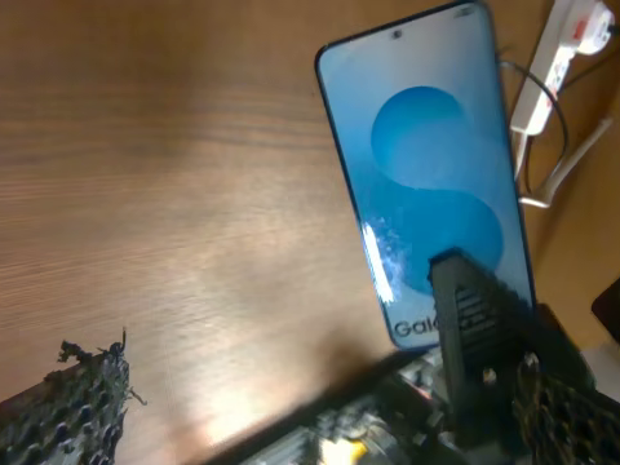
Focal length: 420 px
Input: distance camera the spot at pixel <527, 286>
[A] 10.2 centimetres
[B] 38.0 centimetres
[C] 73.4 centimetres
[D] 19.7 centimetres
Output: D
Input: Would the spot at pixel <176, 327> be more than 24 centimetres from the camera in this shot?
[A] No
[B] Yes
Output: B
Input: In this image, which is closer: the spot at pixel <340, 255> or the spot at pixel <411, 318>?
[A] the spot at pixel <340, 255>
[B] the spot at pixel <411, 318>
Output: B
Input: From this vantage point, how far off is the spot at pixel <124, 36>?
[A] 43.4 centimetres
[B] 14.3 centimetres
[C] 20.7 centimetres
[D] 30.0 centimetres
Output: C
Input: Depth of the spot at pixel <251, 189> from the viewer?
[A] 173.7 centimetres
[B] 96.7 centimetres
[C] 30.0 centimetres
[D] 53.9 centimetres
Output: C
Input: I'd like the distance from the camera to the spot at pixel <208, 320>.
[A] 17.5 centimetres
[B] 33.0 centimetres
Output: B
